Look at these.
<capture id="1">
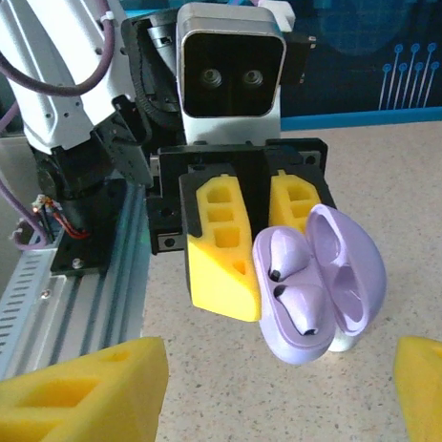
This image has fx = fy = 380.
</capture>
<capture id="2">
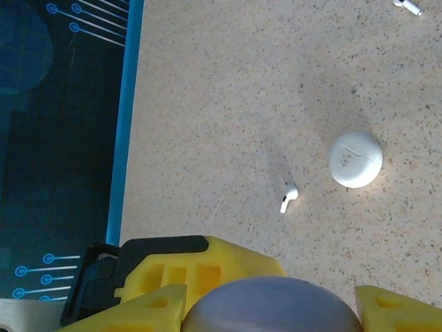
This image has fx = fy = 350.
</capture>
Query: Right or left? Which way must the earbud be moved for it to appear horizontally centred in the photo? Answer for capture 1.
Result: Left
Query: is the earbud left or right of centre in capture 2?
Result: Right
